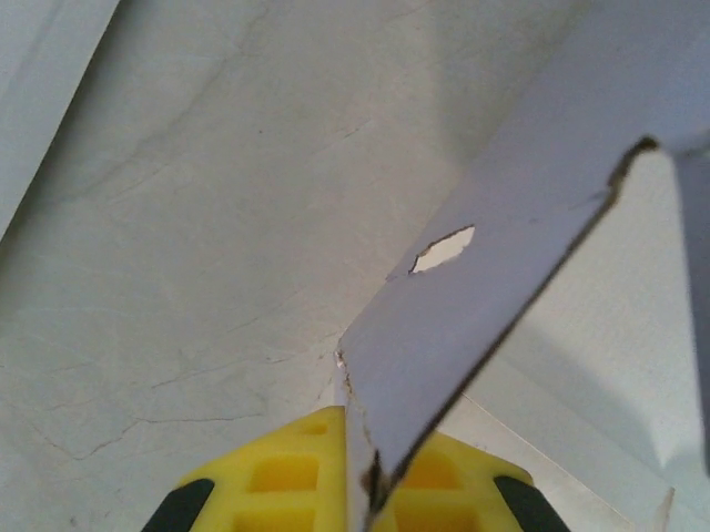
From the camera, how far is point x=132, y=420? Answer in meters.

0.207 meters

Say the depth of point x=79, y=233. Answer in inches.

8.6 inches

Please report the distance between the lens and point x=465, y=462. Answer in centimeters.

6.7 centimeters

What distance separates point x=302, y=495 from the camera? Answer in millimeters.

60 millimeters

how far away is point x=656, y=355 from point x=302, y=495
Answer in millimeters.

202 millimeters

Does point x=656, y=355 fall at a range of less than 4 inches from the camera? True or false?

False

